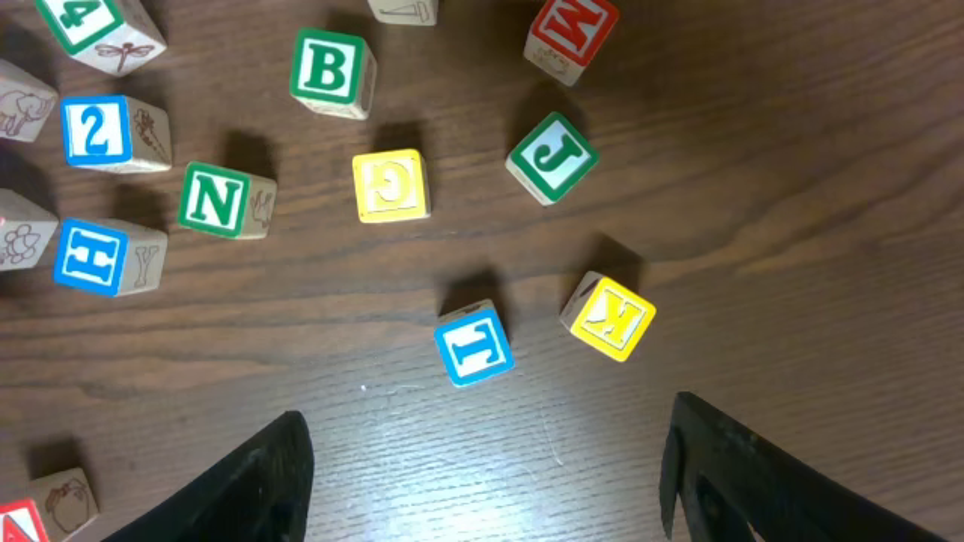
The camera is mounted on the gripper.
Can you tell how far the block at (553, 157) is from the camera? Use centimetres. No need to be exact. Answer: 22 centimetres.
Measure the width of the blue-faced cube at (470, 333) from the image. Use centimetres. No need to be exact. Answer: 3 centimetres.
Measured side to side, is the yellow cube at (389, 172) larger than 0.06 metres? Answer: No.
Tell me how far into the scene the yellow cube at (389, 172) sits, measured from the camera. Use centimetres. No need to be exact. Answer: 22 centimetres.
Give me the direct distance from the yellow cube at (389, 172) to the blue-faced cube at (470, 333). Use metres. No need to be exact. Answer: 0.08 metres.
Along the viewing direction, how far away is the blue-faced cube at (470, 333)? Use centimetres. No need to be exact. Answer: 22 centimetres.
